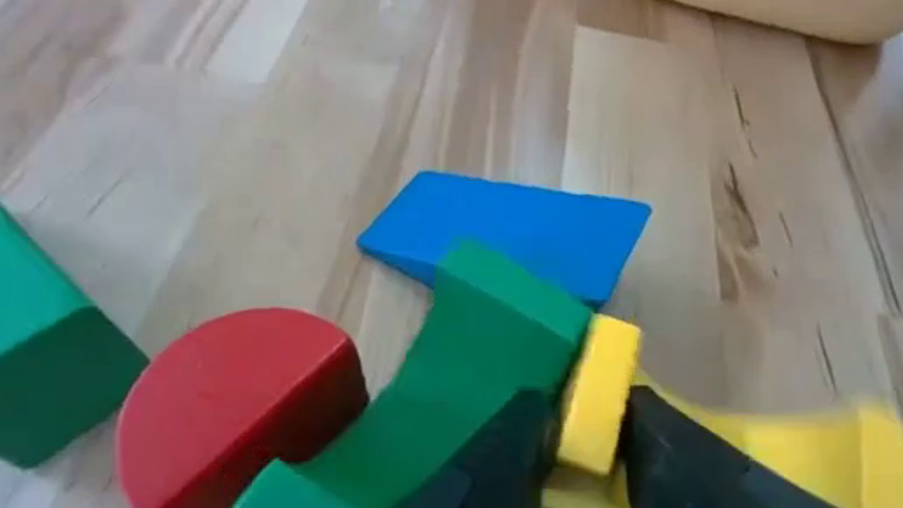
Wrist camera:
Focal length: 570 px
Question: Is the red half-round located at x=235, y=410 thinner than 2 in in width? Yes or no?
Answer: Yes

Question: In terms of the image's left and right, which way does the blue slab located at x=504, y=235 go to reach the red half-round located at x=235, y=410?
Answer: Left

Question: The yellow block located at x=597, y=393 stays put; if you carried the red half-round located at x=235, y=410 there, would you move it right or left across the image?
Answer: Right

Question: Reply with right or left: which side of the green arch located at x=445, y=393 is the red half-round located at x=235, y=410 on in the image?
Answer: Left

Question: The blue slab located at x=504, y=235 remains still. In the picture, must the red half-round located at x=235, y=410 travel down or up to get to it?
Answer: Up

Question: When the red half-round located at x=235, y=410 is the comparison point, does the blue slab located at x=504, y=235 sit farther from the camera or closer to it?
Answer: Farther

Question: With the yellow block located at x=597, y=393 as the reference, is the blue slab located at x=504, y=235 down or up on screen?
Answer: Up

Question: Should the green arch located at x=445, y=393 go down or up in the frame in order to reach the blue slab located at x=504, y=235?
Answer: Up

